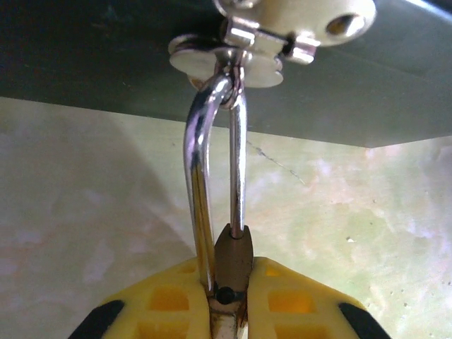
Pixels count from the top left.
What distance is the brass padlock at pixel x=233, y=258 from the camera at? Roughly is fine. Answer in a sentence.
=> The camera is separated from the brass padlock at pixel x=233, y=258 by 8 cm.
